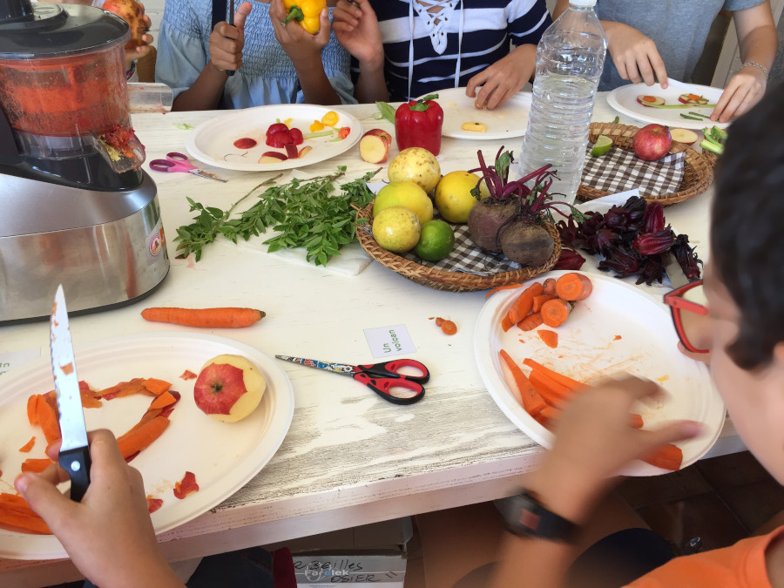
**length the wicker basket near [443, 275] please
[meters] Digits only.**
0.225

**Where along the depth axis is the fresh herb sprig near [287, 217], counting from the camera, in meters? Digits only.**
1.111

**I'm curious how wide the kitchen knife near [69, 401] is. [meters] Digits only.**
0.019

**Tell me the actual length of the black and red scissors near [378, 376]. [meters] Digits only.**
0.158

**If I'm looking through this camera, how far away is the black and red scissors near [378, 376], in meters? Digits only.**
0.863

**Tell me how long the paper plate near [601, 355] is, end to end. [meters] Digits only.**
0.285

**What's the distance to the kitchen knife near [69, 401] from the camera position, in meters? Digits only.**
0.671

